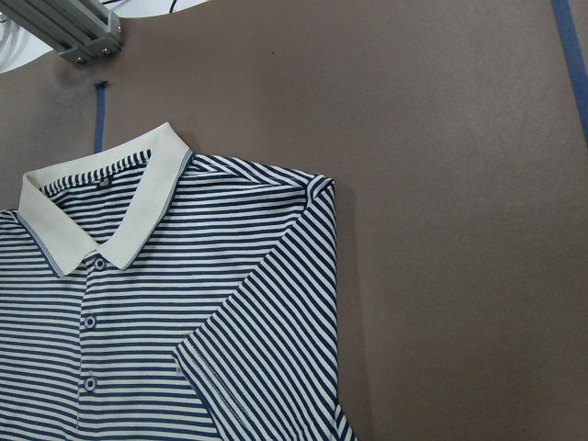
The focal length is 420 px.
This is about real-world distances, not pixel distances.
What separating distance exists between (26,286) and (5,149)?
16.4 centimetres

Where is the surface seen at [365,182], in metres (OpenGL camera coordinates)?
(0.052, 0.027, -0.316)

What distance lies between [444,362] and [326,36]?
0.268m

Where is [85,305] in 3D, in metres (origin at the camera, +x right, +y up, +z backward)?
(-0.178, -0.074, -0.362)

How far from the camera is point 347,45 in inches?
13.66

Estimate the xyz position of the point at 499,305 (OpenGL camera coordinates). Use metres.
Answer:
(0.128, -0.054, -0.267)

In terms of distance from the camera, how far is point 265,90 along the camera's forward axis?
0.364 m

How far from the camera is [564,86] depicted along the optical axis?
283mm

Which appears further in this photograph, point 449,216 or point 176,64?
point 176,64

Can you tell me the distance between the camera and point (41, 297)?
39.1 centimetres

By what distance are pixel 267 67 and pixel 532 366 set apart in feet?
0.979

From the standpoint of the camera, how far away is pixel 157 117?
0.399 m

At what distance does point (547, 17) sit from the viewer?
0.974ft

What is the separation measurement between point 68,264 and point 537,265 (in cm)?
37.0

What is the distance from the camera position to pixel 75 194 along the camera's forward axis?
398 mm

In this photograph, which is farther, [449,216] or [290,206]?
[290,206]

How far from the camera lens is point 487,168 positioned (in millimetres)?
288

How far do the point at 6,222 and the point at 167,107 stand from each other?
199 millimetres

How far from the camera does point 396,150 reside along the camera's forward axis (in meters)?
0.313

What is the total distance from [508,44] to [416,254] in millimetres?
164

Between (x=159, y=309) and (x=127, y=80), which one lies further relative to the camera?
(x=127, y=80)

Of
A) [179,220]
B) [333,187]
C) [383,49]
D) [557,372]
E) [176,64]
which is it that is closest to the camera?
[557,372]

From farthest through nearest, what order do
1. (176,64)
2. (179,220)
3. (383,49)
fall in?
1. (176,64)
2. (179,220)
3. (383,49)
